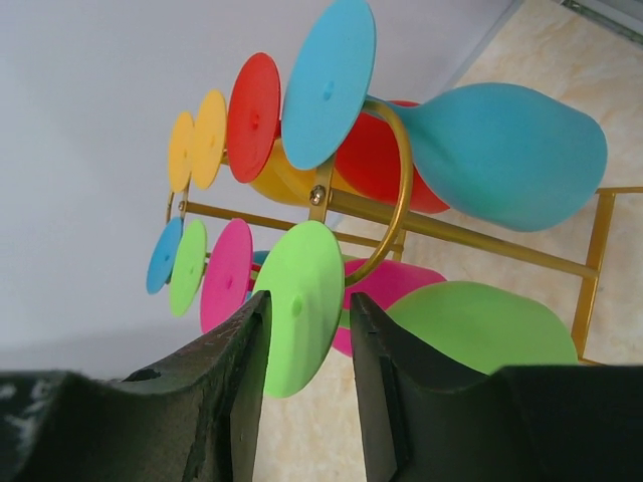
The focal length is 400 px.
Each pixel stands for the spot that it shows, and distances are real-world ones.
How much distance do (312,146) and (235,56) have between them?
1.300ft

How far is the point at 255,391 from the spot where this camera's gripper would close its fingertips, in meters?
0.048

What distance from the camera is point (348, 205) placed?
0.596 ft

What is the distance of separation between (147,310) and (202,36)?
58.4cm

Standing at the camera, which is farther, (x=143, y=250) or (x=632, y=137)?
(x=143, y=250)

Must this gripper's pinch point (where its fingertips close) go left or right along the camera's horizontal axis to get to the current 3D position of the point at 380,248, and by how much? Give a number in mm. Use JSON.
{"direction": "right", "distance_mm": 25}

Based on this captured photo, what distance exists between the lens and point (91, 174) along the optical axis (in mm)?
570

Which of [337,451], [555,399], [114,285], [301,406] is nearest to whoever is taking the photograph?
[555,399]

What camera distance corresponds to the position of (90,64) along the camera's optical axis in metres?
0.466

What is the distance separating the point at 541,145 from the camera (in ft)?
0.645

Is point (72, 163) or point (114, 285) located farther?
point (114, 285)

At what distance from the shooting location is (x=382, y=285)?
0.266 m

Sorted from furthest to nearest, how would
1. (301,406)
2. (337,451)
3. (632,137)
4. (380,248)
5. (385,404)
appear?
(301,406) > (337,451) > (632,137) > (380,248) > (385,404)

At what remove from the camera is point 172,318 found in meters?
0.883

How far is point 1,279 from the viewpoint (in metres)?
0.671

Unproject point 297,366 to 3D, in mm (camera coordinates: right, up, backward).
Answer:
(-9, -46, -149)

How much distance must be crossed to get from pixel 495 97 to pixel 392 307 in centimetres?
11.9

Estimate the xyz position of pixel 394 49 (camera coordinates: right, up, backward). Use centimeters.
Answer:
(10.2, 27.2, -54.6)

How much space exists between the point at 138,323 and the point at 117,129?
19.17 inches

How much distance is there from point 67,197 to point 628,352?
0.717 m

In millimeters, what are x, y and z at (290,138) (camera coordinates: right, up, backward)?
(-15, 52, -192)

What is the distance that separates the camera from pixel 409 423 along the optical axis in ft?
0.188

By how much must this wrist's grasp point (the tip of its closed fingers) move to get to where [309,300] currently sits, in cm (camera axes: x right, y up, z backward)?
(-0.1, -0.2, -0.8)

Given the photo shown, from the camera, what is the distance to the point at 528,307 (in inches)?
8.50

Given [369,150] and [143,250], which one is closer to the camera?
[369,150]

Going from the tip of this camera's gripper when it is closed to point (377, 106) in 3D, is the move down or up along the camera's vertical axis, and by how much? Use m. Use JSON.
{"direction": "up", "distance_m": 0.073}
